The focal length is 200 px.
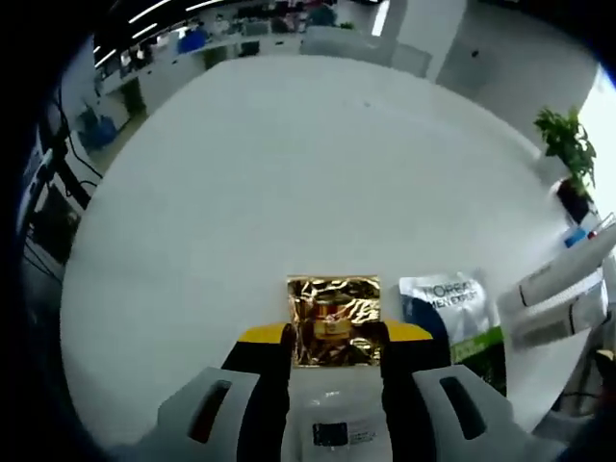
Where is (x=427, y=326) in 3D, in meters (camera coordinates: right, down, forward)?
(0.078, 0.070, 0.134)

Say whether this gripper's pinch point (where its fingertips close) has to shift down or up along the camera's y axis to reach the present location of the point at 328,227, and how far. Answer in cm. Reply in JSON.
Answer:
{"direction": "up", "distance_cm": 5.8}

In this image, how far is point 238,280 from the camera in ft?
0.46

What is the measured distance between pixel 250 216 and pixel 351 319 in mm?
119

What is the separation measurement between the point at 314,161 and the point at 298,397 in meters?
0.22

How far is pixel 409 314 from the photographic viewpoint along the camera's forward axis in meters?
0.14

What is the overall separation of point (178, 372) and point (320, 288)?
0.432ft

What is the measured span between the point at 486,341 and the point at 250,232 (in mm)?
238

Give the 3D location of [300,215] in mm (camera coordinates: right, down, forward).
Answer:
(-24, -19, 176)

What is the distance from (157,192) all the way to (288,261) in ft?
0.59

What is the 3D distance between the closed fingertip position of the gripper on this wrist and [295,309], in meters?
0.02

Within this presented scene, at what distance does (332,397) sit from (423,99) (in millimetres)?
636

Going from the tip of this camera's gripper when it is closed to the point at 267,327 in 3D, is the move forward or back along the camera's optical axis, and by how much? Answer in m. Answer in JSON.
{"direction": "back", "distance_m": 0.032}

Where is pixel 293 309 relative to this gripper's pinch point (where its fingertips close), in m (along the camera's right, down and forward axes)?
(-0.020, -0.003, 0.001)

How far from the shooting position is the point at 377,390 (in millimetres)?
111

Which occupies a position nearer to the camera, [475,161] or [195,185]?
[195,185]

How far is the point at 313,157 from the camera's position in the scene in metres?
0.22

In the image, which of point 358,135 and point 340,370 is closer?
point 340,370

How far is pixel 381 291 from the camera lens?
15.0 cm

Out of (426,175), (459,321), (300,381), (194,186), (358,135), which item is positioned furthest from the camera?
(358,135)

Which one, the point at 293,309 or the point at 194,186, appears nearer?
the point at 293,309

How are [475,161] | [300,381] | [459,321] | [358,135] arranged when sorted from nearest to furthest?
[300,381] → [459,321] → [358,135] → [475,161]

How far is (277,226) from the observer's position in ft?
0.55

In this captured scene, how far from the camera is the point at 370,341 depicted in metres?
0.12

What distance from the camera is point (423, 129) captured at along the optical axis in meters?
0.31

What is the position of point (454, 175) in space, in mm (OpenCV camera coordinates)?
(185, -90, 248)

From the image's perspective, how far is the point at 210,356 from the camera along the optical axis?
0.355 feet
